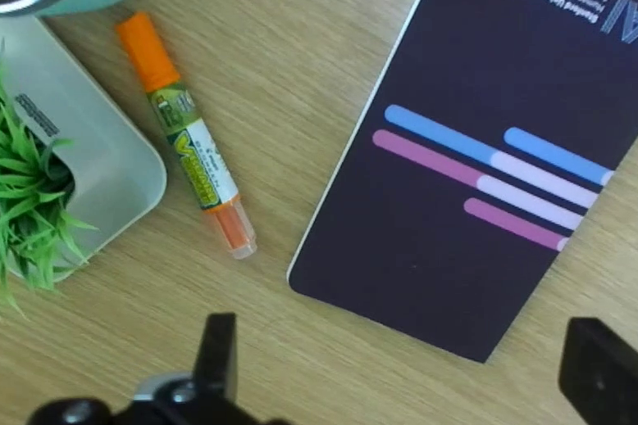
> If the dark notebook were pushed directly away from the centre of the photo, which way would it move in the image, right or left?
right
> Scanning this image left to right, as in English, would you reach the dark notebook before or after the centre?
after
